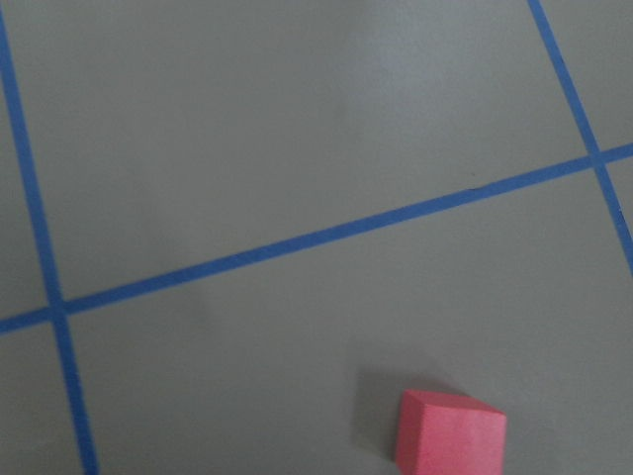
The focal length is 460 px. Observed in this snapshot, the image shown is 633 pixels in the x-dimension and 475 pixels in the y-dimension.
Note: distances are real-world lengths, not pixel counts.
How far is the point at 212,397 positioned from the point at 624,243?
319mm

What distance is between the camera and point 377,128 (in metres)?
0.340

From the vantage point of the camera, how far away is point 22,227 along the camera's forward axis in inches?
12.41

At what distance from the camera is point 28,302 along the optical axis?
0.310 meters

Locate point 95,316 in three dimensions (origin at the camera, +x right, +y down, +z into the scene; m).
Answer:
(-0.150, 0.052, 0.311)

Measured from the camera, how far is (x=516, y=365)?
325mm

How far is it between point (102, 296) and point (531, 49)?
367 millimetres

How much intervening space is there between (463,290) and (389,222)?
72 millimetres

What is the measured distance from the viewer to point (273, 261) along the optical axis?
323 millimetres

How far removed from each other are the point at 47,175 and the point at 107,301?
9.8cm

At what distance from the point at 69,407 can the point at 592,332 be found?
368mm

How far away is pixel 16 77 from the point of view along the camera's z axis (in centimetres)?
32.7

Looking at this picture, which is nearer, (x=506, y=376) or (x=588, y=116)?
(x=506, y=376)

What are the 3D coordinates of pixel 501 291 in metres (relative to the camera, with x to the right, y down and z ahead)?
(0.134, 0.037, 0.331)

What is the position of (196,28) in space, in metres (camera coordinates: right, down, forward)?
(-0.089, -0.157, 0.341)

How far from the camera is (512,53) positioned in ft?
1.163

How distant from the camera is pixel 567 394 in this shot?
325 mm

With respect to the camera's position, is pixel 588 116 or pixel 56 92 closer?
pixel 56 92

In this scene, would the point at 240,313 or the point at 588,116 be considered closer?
the point at 240,313

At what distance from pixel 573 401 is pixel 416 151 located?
21.0 cm

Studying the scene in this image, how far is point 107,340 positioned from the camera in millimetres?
310
